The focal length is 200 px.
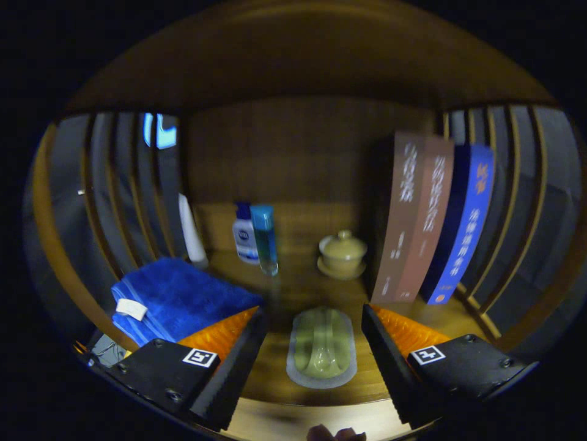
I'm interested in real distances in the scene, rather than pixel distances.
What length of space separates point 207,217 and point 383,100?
46.7 cm

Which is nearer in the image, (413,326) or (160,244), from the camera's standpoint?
(413,326)

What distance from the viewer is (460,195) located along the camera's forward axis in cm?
17.4

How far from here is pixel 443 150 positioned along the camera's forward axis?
16.7 cm

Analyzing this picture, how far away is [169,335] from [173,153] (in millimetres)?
381

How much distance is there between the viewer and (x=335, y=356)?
0.463 feet

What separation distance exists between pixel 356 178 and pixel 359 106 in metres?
0.17

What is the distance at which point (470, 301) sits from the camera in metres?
0.19

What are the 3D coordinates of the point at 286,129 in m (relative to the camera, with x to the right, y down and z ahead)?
(-0.018, -0.198, 0.346)

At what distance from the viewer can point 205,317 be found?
0.18 m

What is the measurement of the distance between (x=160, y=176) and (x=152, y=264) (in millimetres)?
190

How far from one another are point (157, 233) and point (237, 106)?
12.61 inches

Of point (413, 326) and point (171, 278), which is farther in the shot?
point (171, 278)

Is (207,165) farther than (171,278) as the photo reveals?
Yes

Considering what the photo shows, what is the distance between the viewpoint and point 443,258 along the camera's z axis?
20.9 centimetres

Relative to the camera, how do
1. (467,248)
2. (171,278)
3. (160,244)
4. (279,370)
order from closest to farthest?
(279,370) → (467,248) → (171,278) → (160,244)

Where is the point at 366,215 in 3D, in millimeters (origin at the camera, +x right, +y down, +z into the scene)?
(147, -13, 386)

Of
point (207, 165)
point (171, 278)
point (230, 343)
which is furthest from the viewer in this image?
point (207, 165)

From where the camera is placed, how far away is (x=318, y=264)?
36.0 cm

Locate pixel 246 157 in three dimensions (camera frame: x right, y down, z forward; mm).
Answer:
(-95, -143, 375)

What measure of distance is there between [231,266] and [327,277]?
19.7cm

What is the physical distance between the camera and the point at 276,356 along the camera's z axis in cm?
18.3

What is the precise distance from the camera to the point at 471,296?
19.6 centimetres
